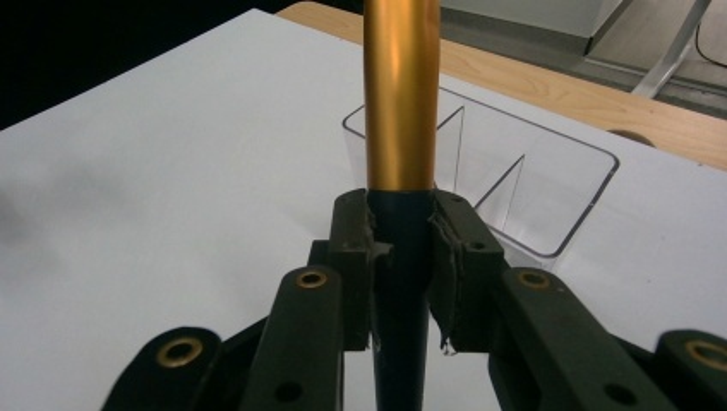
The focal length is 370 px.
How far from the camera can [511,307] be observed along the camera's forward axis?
0.217 ft

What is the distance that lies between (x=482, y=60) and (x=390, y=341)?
1.438ft

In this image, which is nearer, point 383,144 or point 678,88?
point 383,144

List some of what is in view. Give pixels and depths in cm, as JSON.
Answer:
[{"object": "gold ferrule", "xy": [398, 95], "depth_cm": 8.4}]

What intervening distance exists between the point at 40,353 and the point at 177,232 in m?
0.117

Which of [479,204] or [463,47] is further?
[463,47]

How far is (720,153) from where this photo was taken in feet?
1.046

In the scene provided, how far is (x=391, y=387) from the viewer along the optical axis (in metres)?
0.107

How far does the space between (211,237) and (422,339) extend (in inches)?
9.48

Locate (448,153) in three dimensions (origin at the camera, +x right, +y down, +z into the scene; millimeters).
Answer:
(53, -32, 233)

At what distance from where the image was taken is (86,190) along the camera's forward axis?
352 millimetres

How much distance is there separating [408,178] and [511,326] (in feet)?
0.131

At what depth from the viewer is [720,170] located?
282mm

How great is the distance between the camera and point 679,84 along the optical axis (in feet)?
4.400

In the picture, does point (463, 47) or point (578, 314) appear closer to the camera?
point (578, 314)

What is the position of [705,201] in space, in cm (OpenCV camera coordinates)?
(24.7, -0.3, 26.6)

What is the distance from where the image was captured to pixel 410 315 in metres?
0.097

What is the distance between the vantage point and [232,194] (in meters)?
0.328
